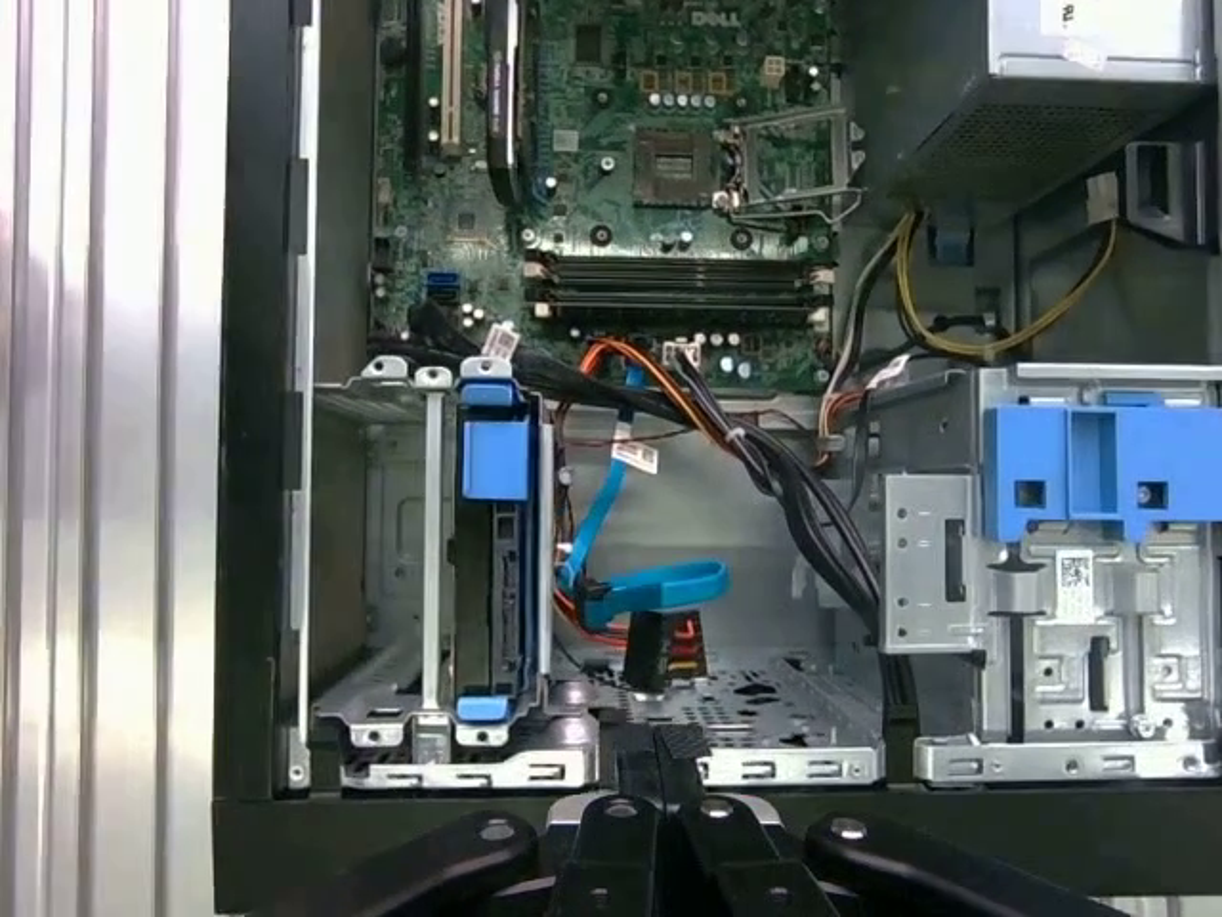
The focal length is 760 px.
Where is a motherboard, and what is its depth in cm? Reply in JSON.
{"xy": [600, 167], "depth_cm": 40.2}
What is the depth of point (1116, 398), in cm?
25.8
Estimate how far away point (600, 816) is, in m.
0.11
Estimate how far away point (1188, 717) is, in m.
0.26
